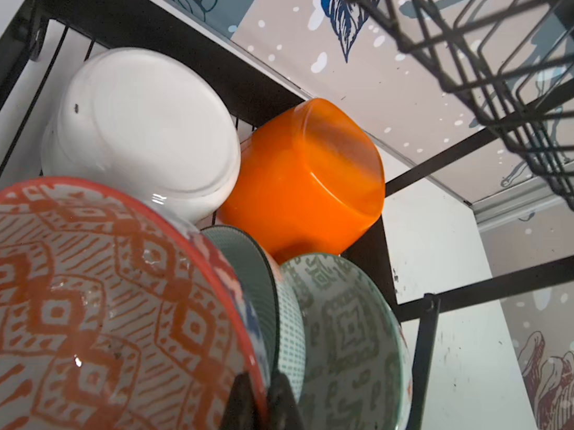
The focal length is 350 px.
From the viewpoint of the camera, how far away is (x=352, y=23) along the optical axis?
415 millimetres

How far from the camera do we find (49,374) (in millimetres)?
132

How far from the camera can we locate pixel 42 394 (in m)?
0.13

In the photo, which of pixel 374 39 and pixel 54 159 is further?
pixel 374 39

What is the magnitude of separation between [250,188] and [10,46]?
0.493ft

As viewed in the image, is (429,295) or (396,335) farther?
(429,295)

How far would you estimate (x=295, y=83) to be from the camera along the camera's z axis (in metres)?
0.47

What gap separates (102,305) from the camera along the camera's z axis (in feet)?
0.45

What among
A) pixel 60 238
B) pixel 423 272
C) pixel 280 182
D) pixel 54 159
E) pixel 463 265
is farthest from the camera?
pixel 463 265

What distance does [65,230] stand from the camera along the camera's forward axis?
11.8 centimetres

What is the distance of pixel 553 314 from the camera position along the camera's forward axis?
59.6 centimetres

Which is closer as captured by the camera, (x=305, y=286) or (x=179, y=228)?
(x=179, y=228)

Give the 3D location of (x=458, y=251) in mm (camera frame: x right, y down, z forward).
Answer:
(257, 49, 561)

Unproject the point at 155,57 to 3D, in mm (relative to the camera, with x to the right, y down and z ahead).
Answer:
(-78, -87, 197)

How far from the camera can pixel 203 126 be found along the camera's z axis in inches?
8.05

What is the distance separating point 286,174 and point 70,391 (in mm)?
150

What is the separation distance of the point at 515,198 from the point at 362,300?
23.41 inches

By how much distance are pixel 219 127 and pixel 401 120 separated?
1.316 ft

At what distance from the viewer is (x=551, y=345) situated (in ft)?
1.93

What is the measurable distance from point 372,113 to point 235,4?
246 mm

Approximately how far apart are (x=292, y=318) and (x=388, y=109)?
445mm

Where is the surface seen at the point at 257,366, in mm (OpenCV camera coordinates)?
(-7, 32, 83)

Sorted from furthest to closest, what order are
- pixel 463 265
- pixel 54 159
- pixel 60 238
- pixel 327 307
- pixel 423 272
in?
pixel 463 265 > pixel 423 272 > pixel 327 307 > pixel 54 159 > pixel 60 238
